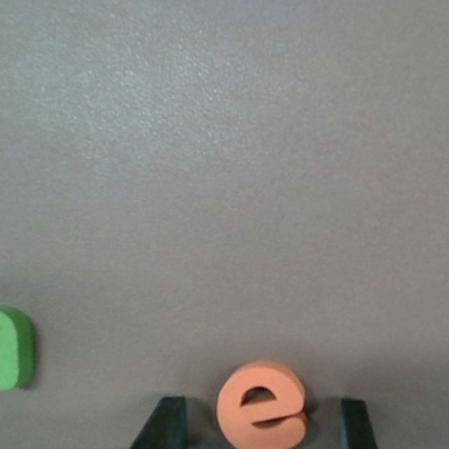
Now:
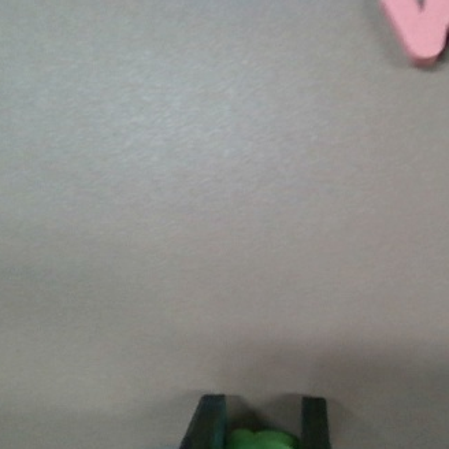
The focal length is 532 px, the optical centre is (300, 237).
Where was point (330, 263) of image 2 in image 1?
[84, 134]
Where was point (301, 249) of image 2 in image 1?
[57, 120]
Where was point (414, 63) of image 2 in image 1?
out of view
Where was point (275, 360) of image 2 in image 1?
[30, 231]
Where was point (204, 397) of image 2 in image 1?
on the gripper
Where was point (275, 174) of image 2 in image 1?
[34, 46]
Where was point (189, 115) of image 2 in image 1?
out of view
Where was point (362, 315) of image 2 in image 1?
[114, 185]
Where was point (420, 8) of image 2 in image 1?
out of view
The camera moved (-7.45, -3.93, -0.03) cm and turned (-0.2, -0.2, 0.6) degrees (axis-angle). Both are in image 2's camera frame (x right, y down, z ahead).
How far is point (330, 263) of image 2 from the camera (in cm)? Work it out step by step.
Same point in image 1: (84, 134)
Lens distortion: small
With the camera's turn undone = (84, 134) rotated by (0.2, 0.2, -0.6) degrees = (85, 134)
Parallax in x = 85 - 330 = -245 px
Pixels from centre = 85 - 300 = -215 px
Depth = (focal length * move right - pixels from centre * move ahead) / parallax = (532 * (-7.45) - (-215) * (-0.03)) / (-245) = (-3963.4 - 6.45) / (-245) = -3969.85 / (-245) = 16.2 cm
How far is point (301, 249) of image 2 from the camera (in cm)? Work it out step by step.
Same point in image 1: (57, 120)
Lens distortion: small
With the camera's turn undone = (57, 120) rotated by (0.2, 0.2, -0.6) degrees = (58, 121)
Parallax in x = 58 - 301 = -243 px
Pixels from centre = 58 - 300 = -242 px
Depth = (focal length * move right - pixels from centre * move ahead) / parallax = (532 * (-7.45) - (-242) * (-0.03)) / (-243) = (-3963.4 - 7.26) / (-243) = -3970.66 / (-243) = 16.3 cm
